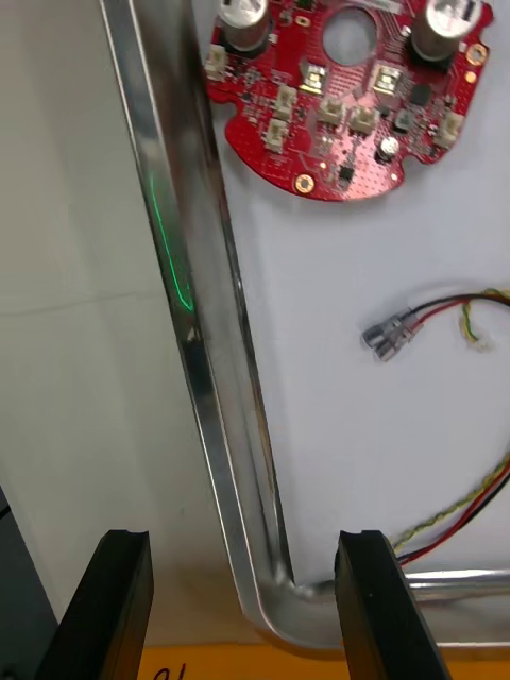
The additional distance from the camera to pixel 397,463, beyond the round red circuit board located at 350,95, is 57 mm.
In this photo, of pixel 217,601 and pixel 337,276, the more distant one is pixel 217,601.
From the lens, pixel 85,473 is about 222 mm away.
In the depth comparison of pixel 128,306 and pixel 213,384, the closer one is pixel 213,384.
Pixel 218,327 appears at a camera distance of 164 mm.
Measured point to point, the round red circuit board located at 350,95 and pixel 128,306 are 121 mm apart.
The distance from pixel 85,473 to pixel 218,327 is 121 mm.
